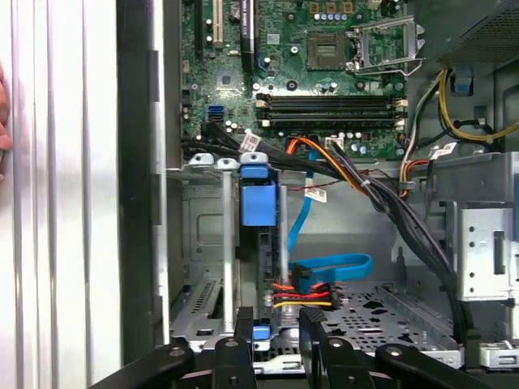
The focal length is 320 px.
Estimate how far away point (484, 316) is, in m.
0.23
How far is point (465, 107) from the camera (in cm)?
36.6
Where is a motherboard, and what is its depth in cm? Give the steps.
Pixel: (272, 66)
Edges: (182, 79), (405, 79)
Span in pixels = 405 - 182 = 223 px
True span ~ 24.5 cm
Distance from the camera = focal length * true span / span in pixels = 320 * 24.5 / 223 = 35.2 cm
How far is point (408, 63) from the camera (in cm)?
33.7
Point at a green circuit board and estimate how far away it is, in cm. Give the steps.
Pixel: (215, 79)
Edges: (182, 79), (404, 79)
Span in pixels = 404 - 182 = 222 px
True span ~ 24.4 cm
Distance from the camera = focal length * true span / span in pixels = 320 * 24.4 / 222 = 35.2 cm
